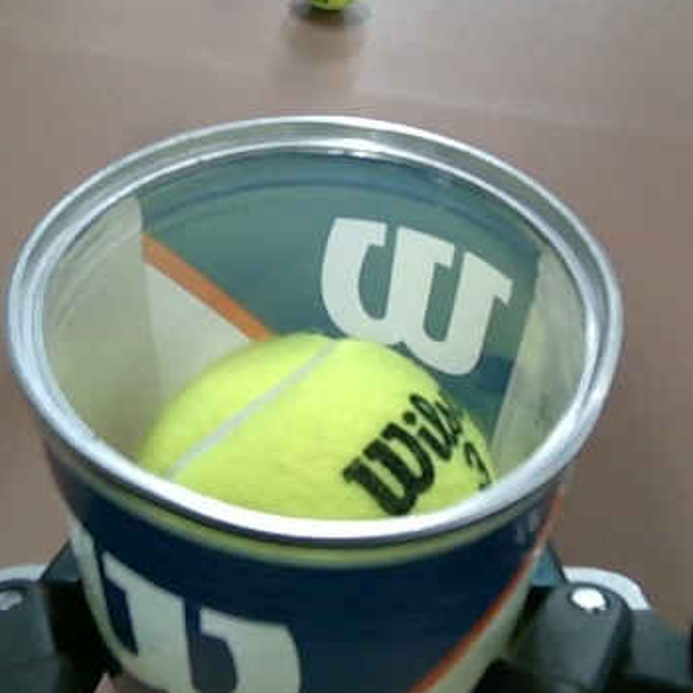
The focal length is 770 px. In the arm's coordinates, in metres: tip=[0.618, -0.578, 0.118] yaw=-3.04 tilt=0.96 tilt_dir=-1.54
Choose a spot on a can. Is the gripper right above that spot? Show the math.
Can: at (233, 235)
Spot straight below the gripper: (317, 544)
Error right in the image ≈ -0.020 m
Error up in the image ≈ 0.025 m
Image right, in the arm's axes = (cos(yaw), sin(yaw)) = (cos(-3.04), sin(-3.04)) = (-0.995, -0.101)
Image up, in the arm's axes = (-sin(yaw), cos(yaw)) = (0.101, -0.995)
Move = error right × image right + error up × image up = -0.020 × (-0.995, -0.101) + 0.025 × (0.101, -0.995) = (0.022, -0.023) m
Goal = tip + move = (0.618, -0.578) + (0.022, -0.023) = (0.640, -0.601) m
Length of the move = √(0.022² + (-0.023)²) = 0.032 m
Lined up (within 0.02 m)? 0.032 ≥ 0.02, so no
